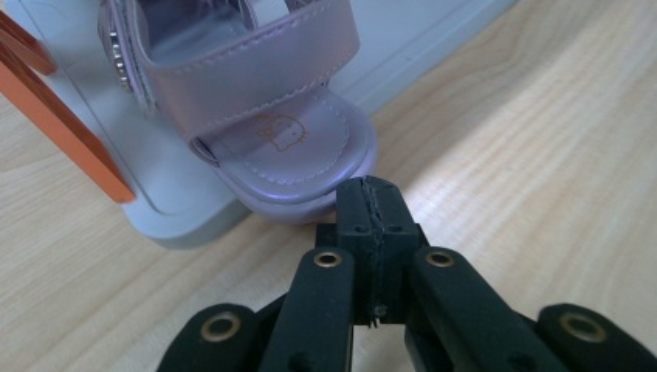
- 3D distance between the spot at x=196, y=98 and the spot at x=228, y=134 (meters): 0.03
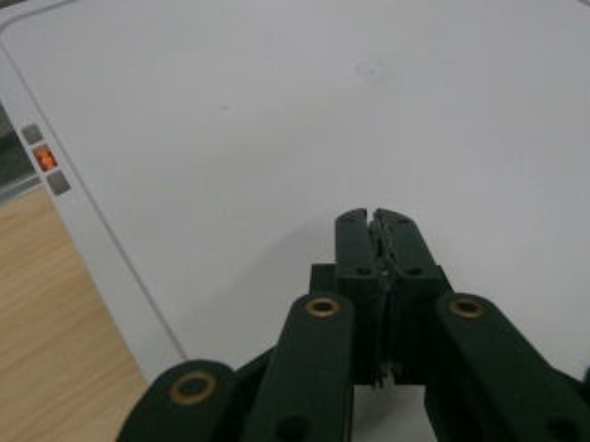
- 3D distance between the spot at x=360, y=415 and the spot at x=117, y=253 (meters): 0.08
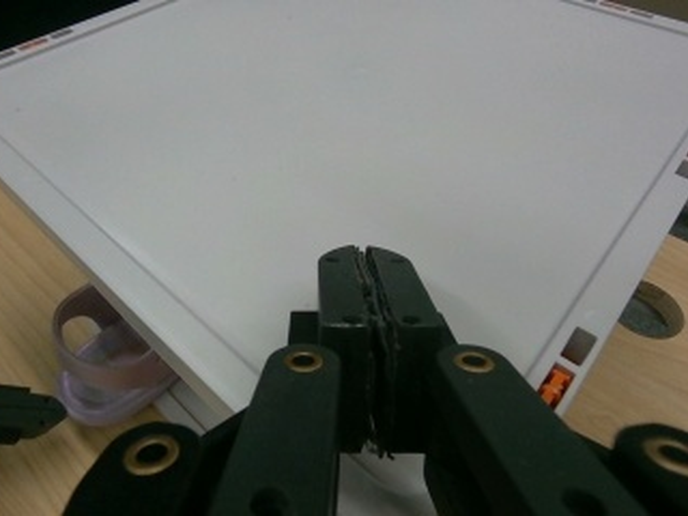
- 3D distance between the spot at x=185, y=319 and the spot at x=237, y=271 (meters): 0.02
